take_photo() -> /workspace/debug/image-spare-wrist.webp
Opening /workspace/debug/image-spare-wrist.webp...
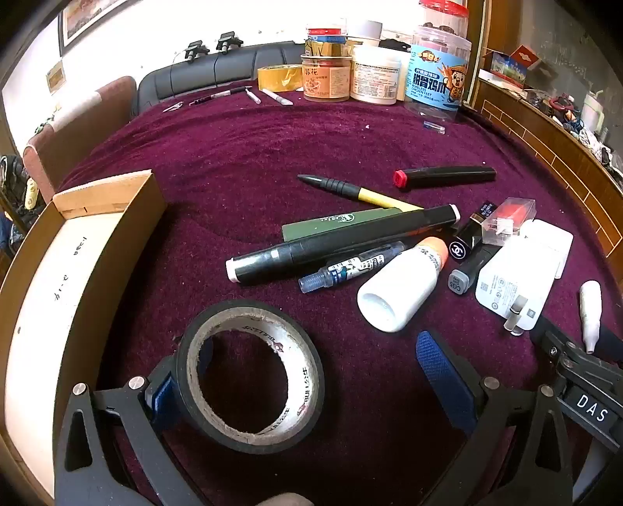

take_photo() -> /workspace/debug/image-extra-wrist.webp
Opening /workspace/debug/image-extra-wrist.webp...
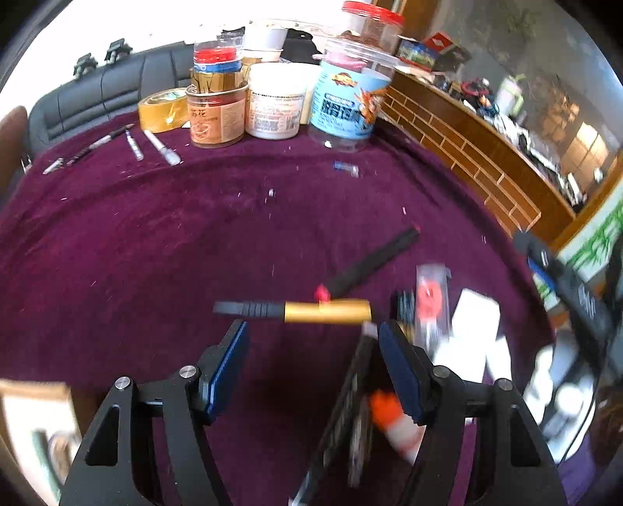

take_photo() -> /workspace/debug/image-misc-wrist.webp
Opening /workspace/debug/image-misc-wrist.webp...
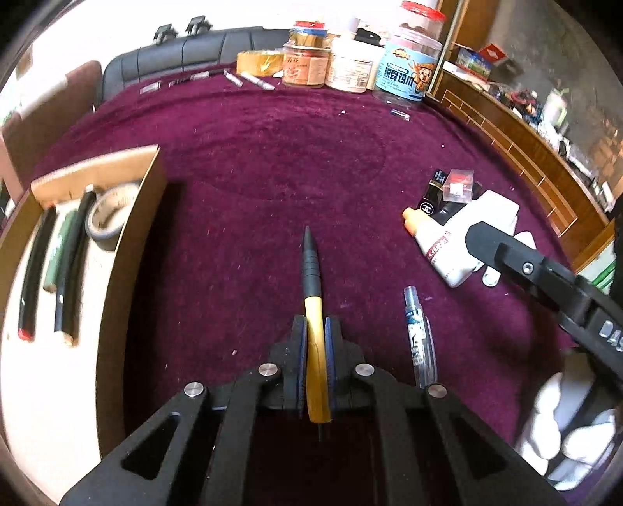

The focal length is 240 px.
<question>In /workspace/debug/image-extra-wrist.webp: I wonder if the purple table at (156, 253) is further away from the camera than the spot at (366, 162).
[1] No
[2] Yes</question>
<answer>[1] No</answer>
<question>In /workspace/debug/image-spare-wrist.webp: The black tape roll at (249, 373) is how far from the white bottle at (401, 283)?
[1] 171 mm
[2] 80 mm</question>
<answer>[2] 80 mm</answer>
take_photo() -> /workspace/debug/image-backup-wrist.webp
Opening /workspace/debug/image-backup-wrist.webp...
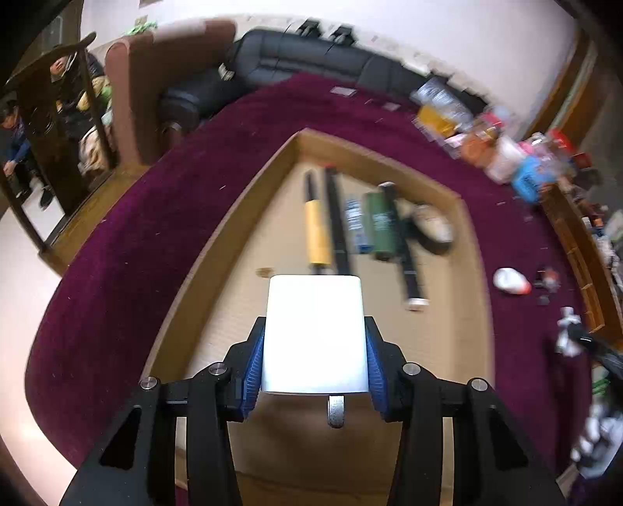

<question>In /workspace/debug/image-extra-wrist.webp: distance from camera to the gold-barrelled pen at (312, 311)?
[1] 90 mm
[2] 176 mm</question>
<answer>[2] 176 mm</answer>
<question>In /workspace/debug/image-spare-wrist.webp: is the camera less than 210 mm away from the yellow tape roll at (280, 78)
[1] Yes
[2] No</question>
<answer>[2] No</answer>
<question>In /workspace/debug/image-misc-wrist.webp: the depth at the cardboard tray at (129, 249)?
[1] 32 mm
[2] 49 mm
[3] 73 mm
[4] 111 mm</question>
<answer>[4] 111 mm</answer>
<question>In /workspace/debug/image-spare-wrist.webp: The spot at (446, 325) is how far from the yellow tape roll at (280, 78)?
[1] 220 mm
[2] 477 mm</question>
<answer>[2] 477 mm</answer>
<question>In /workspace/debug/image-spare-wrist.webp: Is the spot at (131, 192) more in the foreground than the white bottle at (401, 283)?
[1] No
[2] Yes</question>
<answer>[1] No</answer>
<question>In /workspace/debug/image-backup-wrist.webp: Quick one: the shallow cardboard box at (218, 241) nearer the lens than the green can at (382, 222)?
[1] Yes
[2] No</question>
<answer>[1] Yes</answer>
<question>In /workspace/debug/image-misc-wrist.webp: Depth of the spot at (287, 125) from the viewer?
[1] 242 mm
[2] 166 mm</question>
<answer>[1] 242 mm</answer>
